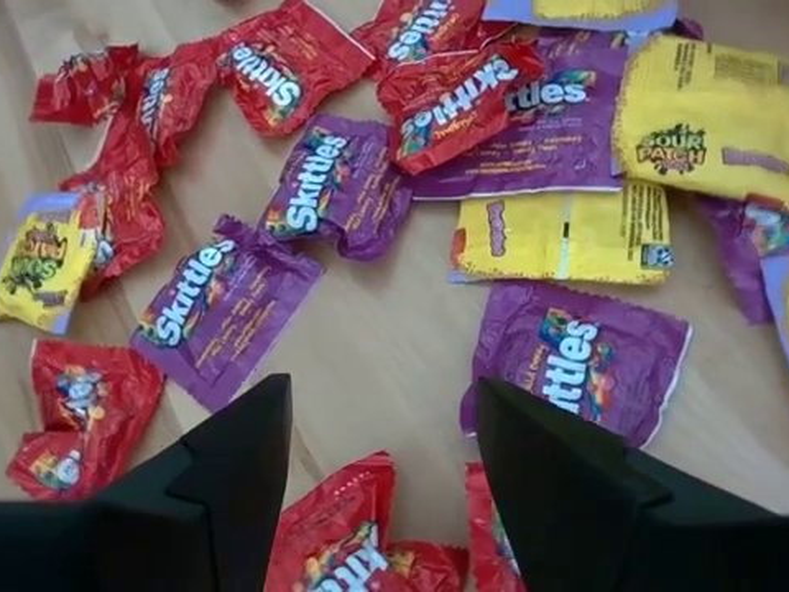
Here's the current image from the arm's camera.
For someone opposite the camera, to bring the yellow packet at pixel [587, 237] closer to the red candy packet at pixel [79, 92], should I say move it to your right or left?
Right.
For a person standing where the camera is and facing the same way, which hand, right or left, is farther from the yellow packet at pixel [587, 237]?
Left.
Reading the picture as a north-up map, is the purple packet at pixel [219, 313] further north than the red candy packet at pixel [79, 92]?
No.
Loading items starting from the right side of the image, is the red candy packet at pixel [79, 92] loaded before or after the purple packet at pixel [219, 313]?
After.
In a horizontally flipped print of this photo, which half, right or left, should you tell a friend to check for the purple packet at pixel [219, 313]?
Right.
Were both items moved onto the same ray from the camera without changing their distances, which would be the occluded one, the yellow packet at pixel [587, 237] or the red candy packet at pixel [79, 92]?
The red candy packet.
